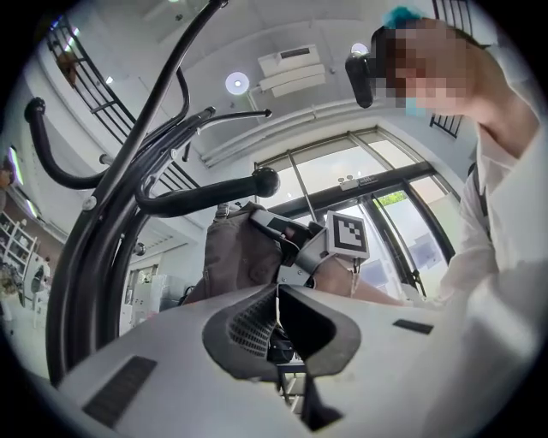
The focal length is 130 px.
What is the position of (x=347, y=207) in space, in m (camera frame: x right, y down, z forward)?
(1.054, -0.195, 1.786)

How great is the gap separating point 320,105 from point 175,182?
351.2 cm

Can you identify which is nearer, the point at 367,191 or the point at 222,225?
the point at 222,225

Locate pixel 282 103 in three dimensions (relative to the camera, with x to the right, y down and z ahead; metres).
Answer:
(0.155, -2.954, 2.597)

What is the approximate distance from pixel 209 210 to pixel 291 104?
10.464 feet

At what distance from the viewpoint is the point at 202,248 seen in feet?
6.311

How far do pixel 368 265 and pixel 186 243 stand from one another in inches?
115.52

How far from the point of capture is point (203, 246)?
6.345ft

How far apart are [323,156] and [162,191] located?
3.114m

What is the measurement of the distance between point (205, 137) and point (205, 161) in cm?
82.9

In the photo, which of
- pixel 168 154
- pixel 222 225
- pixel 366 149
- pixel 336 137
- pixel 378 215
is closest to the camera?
pixel 168 154

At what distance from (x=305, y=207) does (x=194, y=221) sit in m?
1.863

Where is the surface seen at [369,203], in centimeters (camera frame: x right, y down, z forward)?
(135.9, -25.4, 164.8)

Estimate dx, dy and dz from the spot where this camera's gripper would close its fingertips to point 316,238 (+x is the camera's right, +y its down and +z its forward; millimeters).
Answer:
(43, -30, 51)

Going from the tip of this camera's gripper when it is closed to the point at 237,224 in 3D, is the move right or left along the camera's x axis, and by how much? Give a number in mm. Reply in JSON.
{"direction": "left", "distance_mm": 70}

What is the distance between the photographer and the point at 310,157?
2.732 m

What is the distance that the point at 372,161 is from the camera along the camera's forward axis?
2.085 metres

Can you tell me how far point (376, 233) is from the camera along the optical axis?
4.701 feet

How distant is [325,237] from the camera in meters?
0.161

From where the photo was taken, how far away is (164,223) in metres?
1.522

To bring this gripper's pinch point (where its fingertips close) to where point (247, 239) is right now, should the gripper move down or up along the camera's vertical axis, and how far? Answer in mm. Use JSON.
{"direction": "up", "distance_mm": 24}

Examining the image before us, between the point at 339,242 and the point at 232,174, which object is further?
the point at 232,174

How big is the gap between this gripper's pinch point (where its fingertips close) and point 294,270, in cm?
5.5

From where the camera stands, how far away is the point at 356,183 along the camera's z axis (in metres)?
1.773

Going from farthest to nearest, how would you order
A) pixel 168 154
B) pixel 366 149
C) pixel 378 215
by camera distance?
1. pixel 366 149
2. pixel 378 215
3. pixel 168 154

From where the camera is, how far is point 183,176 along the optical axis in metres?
2.271

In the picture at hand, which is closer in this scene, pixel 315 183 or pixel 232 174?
pixel 315 183
